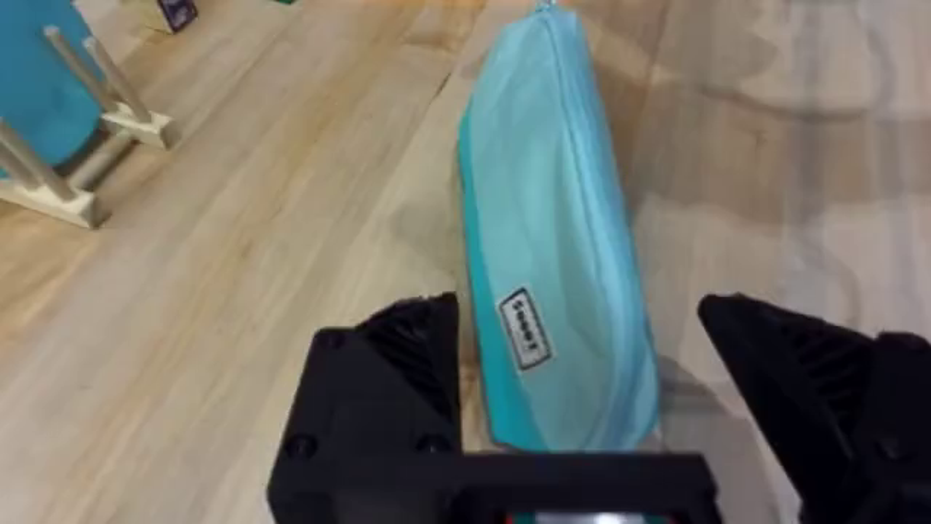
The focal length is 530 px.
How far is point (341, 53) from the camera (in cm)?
38.8
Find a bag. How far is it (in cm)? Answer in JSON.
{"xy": [557, 297], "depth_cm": 20.5}
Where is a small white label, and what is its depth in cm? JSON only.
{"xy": [518, 310], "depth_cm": 22.1}
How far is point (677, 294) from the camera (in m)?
0.282
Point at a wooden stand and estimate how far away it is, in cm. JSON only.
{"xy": [60, 197], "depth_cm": 29.1}
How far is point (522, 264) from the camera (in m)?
0.222
